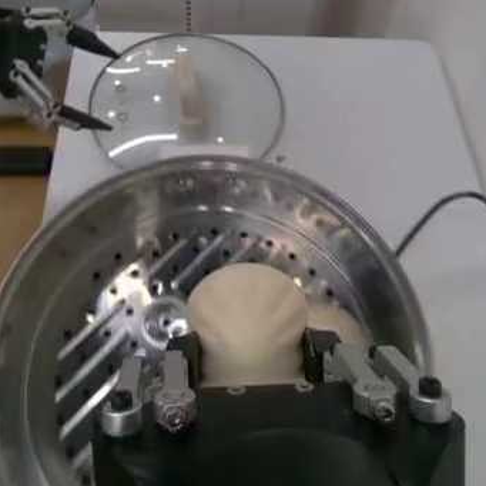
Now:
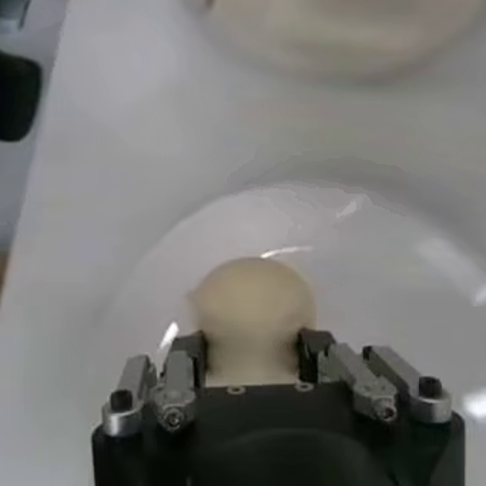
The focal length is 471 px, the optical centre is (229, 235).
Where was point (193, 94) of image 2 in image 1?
out of view
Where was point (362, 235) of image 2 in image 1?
out of view
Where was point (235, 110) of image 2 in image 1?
out of view
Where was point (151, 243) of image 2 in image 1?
out of view
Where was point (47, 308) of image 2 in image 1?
out of view
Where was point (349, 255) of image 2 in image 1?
out of view
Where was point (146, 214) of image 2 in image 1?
out of view
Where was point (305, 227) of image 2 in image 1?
out of view
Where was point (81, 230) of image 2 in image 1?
out of view
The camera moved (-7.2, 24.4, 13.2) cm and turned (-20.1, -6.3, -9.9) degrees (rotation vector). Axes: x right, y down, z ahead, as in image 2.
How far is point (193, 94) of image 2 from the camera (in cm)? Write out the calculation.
In image 1: out of view, so can't triangulate
Depth ≈ 38.2 cm
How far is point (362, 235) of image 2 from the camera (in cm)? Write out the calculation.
In image 1: out of view, so can't triangulate
Depth ≈ 35.4 cm
